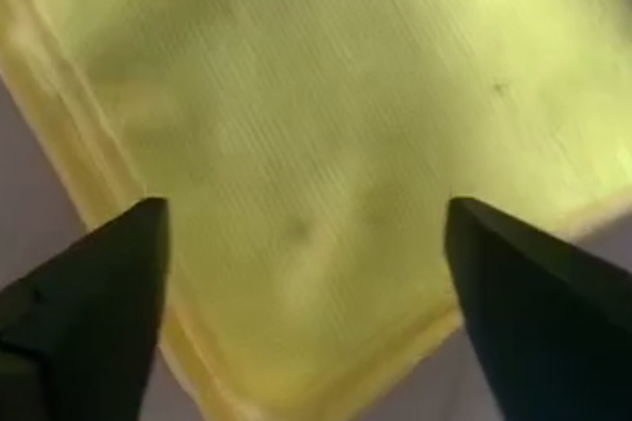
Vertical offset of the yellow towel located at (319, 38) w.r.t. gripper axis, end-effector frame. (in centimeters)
Up: 1.6 centimetres

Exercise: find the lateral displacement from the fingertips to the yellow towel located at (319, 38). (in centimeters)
Right: 0.6 centimetres

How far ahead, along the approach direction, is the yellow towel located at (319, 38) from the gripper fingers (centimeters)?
Around 7.6 centimetres

